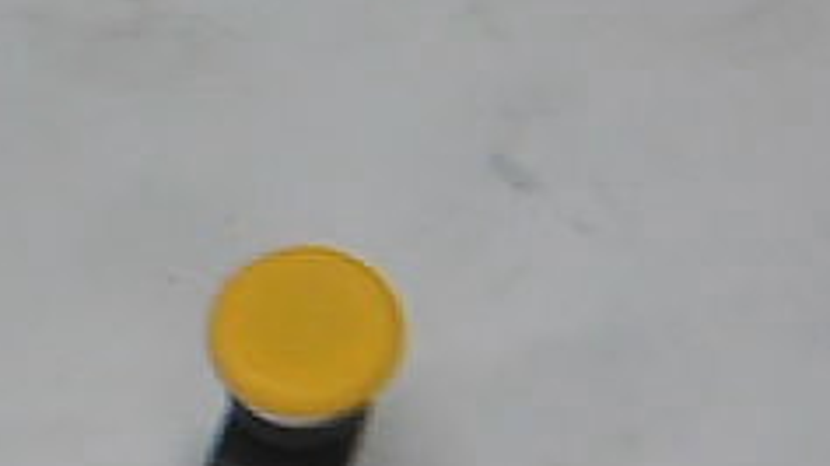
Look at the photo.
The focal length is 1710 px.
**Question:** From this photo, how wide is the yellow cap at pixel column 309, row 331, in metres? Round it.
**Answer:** About 0.04 metres

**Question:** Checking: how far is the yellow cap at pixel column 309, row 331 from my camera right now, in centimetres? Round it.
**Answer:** About 33 centimetres

